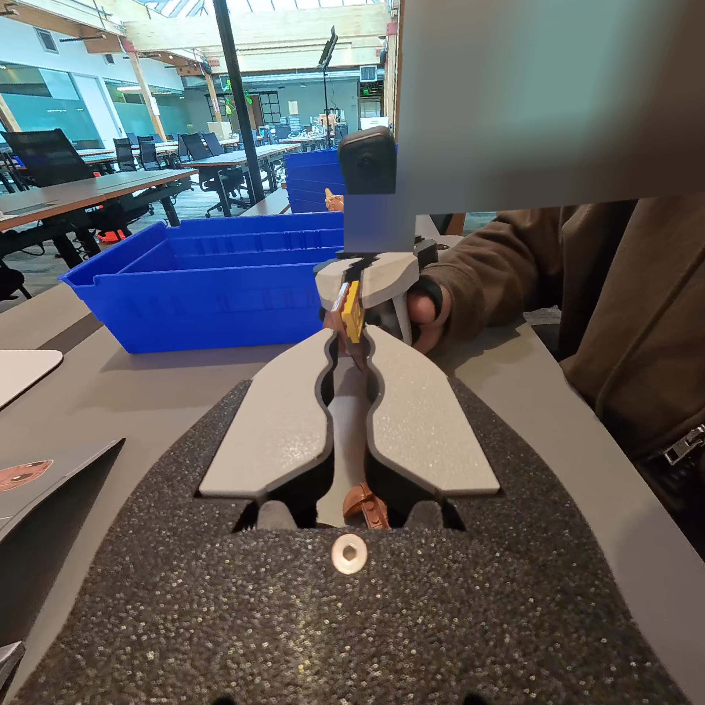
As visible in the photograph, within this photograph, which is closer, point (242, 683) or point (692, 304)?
point (242, 683)

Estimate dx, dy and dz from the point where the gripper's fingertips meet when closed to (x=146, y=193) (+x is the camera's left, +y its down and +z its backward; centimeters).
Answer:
(159.8, -122.2, -214.9)

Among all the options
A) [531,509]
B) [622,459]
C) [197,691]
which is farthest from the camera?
[622,459]

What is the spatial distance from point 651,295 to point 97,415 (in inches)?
18.61

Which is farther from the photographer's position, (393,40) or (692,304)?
(393,40)

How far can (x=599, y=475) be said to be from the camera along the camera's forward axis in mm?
214

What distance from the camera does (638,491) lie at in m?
0.20

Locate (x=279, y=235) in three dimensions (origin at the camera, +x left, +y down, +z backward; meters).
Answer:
(0.113, -0.182, -0.460)

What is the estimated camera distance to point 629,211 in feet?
0.84

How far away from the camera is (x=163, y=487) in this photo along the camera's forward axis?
6.4 centimetres

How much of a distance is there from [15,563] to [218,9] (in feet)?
5.52

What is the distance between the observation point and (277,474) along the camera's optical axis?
6.7cm

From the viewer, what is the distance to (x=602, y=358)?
9.89 inches

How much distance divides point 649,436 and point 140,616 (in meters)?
0.30

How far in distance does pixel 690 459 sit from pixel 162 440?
0.39m

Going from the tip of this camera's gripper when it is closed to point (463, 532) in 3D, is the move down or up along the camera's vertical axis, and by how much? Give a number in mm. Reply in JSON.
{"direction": "down", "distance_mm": 44}

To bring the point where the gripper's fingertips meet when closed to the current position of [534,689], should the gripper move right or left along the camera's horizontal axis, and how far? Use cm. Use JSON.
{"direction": "right", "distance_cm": 2.4}

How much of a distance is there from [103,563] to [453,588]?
2.35 inches

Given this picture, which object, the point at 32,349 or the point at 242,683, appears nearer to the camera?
the point at 242,683

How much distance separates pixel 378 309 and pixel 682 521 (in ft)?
0.82

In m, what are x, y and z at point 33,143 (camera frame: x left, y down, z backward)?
(2.351, -1.544, -2.183)

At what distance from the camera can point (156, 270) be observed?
16.63 inches

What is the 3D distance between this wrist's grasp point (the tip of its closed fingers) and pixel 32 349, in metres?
0.46

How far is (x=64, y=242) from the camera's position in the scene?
187.2 cm

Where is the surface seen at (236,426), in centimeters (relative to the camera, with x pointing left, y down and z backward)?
(3.1, 2.0, -7.9)

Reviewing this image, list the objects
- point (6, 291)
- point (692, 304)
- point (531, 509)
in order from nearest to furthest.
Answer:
point (531, 509), point (692, 304), point (6, 291)

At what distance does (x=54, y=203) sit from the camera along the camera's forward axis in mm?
1600
